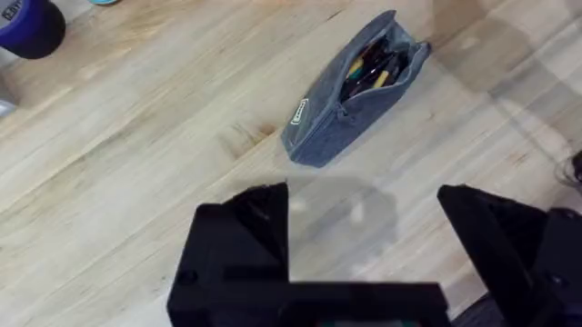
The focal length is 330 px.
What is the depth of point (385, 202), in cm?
47.3
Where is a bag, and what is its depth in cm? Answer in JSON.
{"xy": [328, 123], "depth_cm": 39.5}
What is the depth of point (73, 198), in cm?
47.0
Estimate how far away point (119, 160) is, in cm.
47.6
